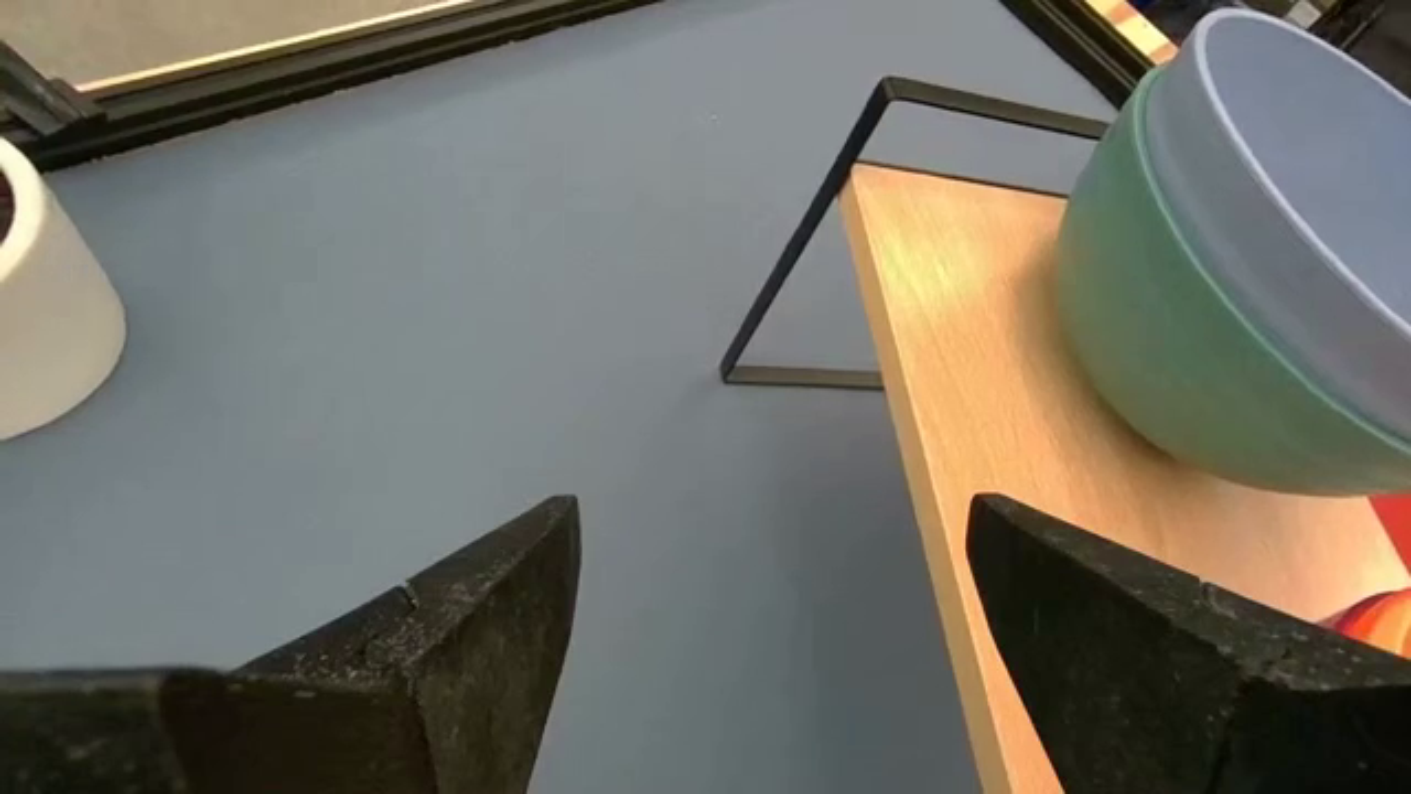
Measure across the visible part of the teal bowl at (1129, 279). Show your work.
True size ≈ 11.1 cm
Edge pixels: (1085, 170), (1304, 493)
Apparent size = √((1304 − 1085)² + (493 − 170)²) = 390 px
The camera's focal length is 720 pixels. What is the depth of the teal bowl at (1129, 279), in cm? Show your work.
Depth = focal length × true size / apparent size = 720 × 11.1 / 390 = 20.5 cm
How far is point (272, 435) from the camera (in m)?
0.299
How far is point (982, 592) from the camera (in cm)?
10.2
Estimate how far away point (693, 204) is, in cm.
42.9
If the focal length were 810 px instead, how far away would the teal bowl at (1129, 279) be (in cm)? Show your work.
Depth = focal length × true size / apparent size = 810 × 11.1 / 390 = 23.1 cm
